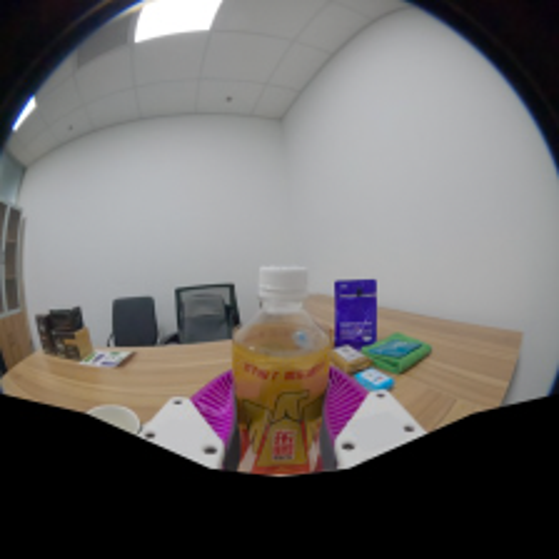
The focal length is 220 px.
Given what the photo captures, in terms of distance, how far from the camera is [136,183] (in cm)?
140.0

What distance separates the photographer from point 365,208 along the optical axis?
1.11 meters

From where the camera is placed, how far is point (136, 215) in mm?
1425

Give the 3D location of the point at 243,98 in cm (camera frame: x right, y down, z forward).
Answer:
(-35.0, -167.2, 147.4)

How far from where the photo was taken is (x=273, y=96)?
4.886 ft

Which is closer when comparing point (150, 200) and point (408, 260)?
point (408, 260)

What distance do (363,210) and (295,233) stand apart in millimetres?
880

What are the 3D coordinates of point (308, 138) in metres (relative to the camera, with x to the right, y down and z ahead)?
(0.226, -1.157, 1.527)

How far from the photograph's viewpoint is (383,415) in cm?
7.2

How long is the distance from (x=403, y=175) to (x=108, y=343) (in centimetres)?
212.0

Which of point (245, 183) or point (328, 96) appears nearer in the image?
point (328, 96)

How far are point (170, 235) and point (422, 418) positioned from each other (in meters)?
1.81

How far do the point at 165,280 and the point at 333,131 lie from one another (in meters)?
1.67

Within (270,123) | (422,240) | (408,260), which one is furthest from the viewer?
(270,123)

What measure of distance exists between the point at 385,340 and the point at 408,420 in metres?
0.52

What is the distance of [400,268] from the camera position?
3.058 feet

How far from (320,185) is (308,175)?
225mm

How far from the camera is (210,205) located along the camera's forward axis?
5.521 ft

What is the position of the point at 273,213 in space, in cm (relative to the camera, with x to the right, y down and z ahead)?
(-6.9, -58.6, 191.0)

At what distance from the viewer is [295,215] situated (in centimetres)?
191.0

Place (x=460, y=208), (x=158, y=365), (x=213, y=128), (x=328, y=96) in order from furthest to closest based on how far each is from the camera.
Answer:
(x=213, y=128) → (x=328, y=96) → (x=460, y=208) → (x=158, y=365)

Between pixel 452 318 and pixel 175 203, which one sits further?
pixel 175 203

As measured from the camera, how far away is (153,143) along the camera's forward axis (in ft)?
4.68
